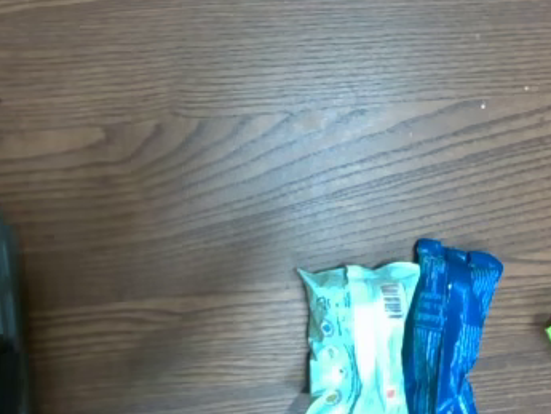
[request] How should I move, left or right, to get my gripper in line with the blue packet?
[reply] right
[request] Along the approach vector, what's the offset from the TCP to the blue packet (millimeters)? Roughly is fine.
[reply] 225
